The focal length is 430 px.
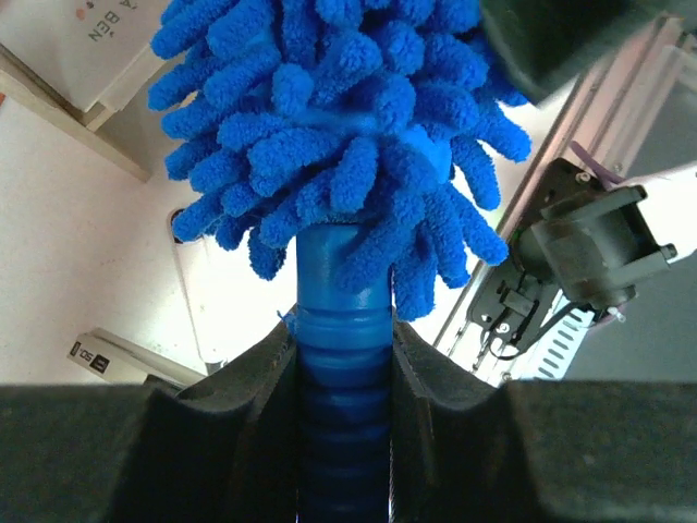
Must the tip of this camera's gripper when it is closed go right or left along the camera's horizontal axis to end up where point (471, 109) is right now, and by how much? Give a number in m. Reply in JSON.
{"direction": "right", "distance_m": 0.027}

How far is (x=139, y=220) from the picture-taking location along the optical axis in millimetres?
426

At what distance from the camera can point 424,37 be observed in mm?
91

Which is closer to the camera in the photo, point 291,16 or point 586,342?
point 291,16

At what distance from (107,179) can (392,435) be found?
1.403 feet

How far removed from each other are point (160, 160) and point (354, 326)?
39.5 centimetres

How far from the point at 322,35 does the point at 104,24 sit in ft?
0.967

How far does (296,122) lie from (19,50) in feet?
1.044

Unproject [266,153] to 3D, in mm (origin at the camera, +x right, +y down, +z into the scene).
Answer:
(-18, -23, 91)

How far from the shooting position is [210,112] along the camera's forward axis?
0.099 metres

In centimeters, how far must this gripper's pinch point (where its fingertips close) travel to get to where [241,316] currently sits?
29.6

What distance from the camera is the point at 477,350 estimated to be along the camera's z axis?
43.9 centimetres

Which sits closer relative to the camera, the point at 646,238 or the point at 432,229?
the point at 432,229

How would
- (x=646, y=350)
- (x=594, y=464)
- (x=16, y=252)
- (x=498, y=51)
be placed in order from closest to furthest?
(x=594, y=464) → (x=498, y=51) → (x=16, y=252) → (x=646, y=350)

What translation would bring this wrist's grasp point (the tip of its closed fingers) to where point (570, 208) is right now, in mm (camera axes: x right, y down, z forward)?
(169, -57, 172)

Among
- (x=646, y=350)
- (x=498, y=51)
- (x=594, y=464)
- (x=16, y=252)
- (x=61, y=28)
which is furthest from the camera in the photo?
(x=646, y=350)

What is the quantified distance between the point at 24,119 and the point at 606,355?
644 millimetres

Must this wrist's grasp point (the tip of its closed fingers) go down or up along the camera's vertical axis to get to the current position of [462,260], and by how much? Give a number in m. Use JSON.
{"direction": "up", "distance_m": 0.018}

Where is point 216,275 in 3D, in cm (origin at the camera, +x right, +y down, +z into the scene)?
(-13.2, 1.4, 42.6)

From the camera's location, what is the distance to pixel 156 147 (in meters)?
0.432

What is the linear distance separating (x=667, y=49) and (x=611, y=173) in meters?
0.169

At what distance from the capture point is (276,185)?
0.321ft

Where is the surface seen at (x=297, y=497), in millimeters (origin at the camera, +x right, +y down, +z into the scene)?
(-13, 61, 110)

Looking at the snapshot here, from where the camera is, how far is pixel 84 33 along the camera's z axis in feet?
0.985

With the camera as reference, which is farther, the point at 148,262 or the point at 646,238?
the point at 148,262

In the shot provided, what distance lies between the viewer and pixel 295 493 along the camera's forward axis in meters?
0.104

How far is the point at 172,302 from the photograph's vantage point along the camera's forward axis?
422 millimetres
